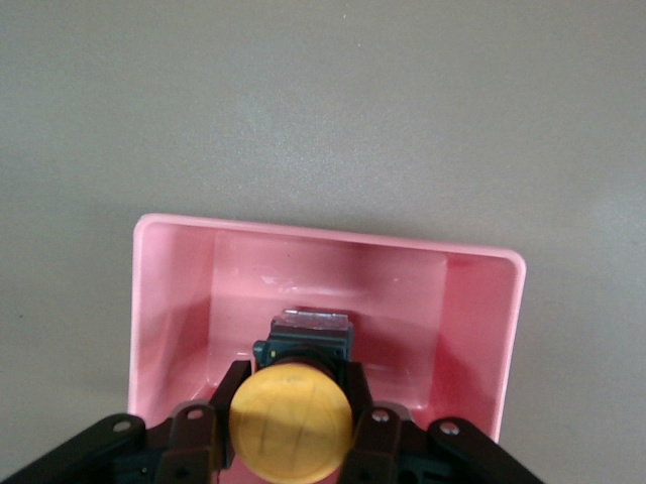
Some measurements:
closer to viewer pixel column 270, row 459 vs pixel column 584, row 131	pixel column 270, row 459
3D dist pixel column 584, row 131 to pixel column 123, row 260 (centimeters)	26
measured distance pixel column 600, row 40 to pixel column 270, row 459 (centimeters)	25
